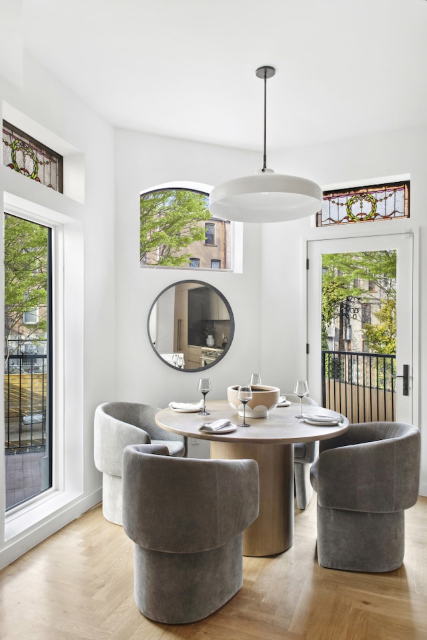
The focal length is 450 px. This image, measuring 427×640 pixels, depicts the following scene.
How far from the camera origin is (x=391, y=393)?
150 inches

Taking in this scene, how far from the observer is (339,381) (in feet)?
13.2

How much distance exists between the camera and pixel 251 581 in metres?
2.37

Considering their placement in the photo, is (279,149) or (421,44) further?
(279,149)

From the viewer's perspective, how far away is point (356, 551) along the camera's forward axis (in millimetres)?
2451

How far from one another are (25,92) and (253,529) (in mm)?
2939

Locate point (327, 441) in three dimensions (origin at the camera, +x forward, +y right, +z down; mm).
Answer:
(2977, 752, 801)

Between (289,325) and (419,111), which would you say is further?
(289,325)

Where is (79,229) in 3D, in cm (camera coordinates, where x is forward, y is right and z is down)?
(330, -99, -67)

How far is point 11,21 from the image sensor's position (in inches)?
84.5

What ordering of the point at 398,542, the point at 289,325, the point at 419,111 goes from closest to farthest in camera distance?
the point at 398,542 < the point at 419,111 < the point at 289,325

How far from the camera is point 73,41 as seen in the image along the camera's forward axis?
8.51ft

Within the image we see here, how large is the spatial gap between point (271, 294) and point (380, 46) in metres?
2.17

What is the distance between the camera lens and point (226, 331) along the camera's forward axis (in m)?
4.15

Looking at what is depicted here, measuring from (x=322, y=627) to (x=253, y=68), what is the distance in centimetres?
312

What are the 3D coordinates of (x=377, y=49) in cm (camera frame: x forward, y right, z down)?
(267, 98, -161)

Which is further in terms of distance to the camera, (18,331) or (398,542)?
(18,331)

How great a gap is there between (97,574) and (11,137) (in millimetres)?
2640

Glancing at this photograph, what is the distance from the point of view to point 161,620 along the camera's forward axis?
6.63ft

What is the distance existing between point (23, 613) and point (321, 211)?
3.70 metres

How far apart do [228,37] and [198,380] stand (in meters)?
2.64

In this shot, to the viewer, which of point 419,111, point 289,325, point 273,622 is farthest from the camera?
point 289,325

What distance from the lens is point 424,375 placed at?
3688 mm
